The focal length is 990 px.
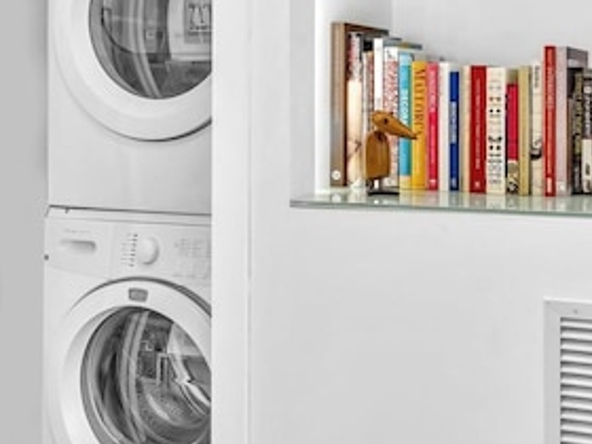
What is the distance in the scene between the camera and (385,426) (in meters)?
1.74

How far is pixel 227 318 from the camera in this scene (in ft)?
6.05

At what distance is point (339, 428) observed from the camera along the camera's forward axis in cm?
177

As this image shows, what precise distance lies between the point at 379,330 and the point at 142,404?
991 mm

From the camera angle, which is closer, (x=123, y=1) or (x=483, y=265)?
(x=483, y=265)

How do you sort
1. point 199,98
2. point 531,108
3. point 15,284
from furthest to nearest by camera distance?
1. point 15,284
2. point 199,98
3. point 531,108

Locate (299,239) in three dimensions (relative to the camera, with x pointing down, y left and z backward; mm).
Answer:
(31, -7, -1780)

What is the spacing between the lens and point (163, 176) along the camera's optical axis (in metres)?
2.36

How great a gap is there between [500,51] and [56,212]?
1146 mm

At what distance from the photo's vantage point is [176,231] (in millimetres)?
2305

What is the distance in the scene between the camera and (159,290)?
232 centimetres

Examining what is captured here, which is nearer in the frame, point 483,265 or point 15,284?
point 483,265

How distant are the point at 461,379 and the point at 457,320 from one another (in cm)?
10

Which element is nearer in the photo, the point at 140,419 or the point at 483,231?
the point at 483,231

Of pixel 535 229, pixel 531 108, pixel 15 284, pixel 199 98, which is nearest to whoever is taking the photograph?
pixel 535 229

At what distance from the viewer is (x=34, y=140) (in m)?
2.74

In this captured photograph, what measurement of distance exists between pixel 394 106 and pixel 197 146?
0.58 meters

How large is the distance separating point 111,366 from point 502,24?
1263 mm

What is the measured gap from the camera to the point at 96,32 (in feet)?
7.90

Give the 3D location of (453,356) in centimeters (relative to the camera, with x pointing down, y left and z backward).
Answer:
(22, -27, -167)

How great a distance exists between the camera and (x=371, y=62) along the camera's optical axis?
6.35ft

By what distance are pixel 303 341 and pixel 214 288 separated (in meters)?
0.20

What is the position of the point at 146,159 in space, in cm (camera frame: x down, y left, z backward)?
(-15, 35, -237)
